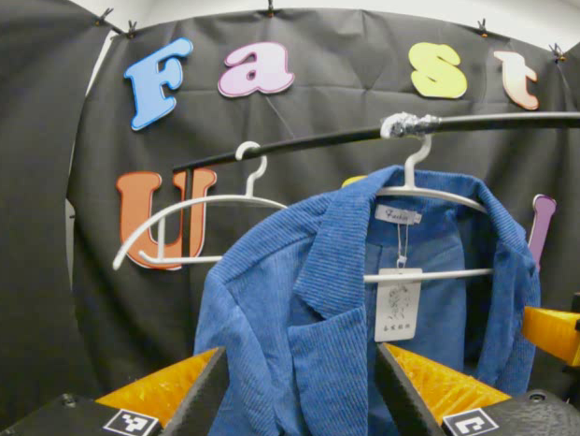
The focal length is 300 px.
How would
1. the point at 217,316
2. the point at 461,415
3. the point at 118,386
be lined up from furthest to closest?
1. the point at 118,386
2. the point at 217,316
3. the point at 461,415

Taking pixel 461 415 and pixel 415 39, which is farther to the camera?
pixel 415 39

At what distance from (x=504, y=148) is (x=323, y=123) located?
1.710 ft

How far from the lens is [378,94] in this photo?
0.73 m

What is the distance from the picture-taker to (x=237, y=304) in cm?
25.2

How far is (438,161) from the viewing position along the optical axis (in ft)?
2.32

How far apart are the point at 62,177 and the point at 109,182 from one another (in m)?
0.16

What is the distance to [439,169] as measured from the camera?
0.70 m

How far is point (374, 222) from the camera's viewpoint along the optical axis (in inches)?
10.88

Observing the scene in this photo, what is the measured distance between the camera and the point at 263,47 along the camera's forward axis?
2.555 ft

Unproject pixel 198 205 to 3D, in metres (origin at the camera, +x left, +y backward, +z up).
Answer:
(0.235, -0.738, 0.037)

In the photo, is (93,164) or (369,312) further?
(93,164)

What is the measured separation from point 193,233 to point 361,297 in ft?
1.98

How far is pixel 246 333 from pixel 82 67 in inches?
42.12

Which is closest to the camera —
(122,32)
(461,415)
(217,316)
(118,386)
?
(461,415)

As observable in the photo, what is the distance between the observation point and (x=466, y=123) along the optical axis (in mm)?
236

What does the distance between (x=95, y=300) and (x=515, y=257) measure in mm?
988

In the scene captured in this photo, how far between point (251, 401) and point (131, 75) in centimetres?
104.8

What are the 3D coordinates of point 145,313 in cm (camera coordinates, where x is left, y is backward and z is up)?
(40.9, -72.6, -30.1)

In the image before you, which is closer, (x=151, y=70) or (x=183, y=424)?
(x=183, y=424)

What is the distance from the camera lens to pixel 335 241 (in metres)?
0.24

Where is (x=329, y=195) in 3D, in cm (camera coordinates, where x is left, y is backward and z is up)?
(-3.5, -26.4, 2.3)

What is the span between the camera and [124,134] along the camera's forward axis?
76.4cm
